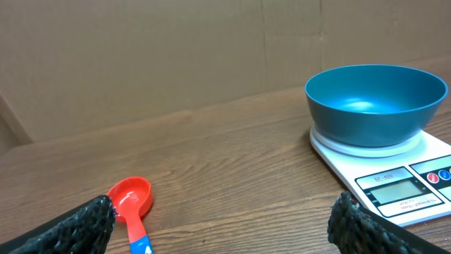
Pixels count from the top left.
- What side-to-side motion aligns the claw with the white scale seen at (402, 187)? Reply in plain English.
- From here, 20.4 centimeters right.
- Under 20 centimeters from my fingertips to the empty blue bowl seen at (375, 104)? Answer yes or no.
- no
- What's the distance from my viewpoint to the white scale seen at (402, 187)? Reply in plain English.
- Somewhere near 26.3 centimeters.
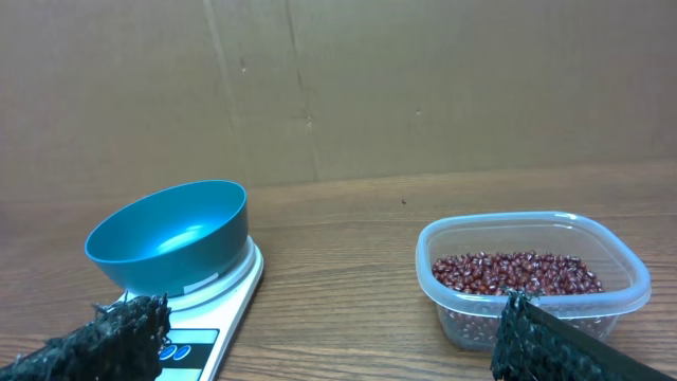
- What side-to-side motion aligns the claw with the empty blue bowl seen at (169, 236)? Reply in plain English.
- From here, 21.5 centimeters left.
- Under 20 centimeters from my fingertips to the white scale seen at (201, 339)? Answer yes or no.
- no
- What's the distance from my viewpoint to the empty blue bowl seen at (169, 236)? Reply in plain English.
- Somewhere near 43.9 centimeters.
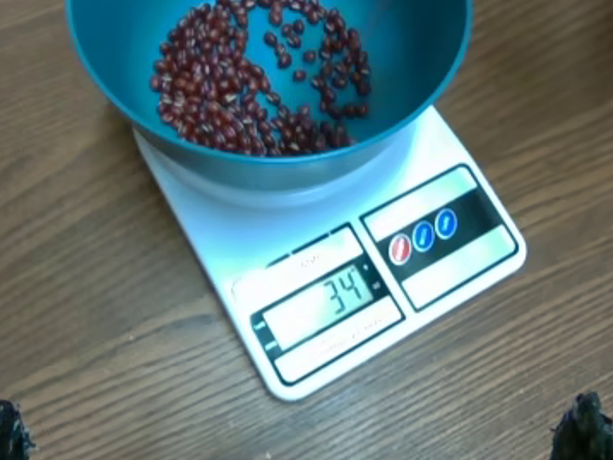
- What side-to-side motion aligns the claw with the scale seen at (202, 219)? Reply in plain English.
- From here, 4.7 centimeters left.
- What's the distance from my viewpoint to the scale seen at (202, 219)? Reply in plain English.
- Somewhere near 27.5 centimeters.
